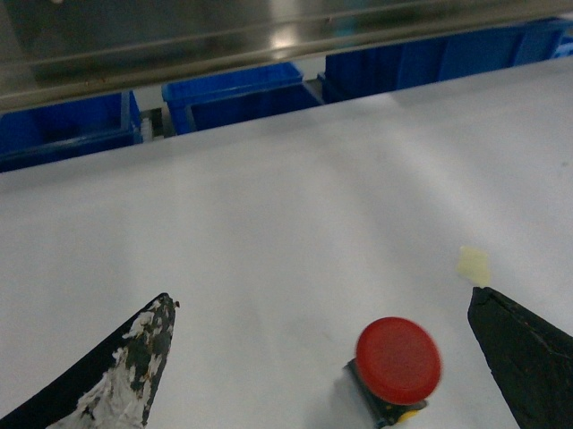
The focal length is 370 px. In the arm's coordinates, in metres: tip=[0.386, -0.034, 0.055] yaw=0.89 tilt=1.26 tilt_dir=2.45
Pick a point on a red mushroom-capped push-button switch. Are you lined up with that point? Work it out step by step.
Red mushroom-capped push-button switch: pixel (398, 360)
Where the gripper would land, going straight down: (316, 428)
Gap right in the picture ≈ 0.035 m
Gap up in the picture ≈ 0.011 m
Picture right, in the arm's axes = (cos(yaw), sin(yaw)) = (cos(0.89), sin(0.89)) = (0.629, 0.777)
Picture up, in the arm's axes = (-sin(yaw), cos(yaw)) = (-0.777, 0.629)
Move = gap right · picture right + gap up · picture up = 0.035 · (0.629, 0.777) + 0.011 · (-0.777, 0.629) = (0.013, 0.034) m
New position = tip + move = (0.386, -0.034) + (0.013, 0.034) = (0.399, 0.000) m
Distance to move = √(0.013² + 0.034²) = 0.036 m
Lined up (within 0.02 m)? 0.036 ≥ 0.02, so no
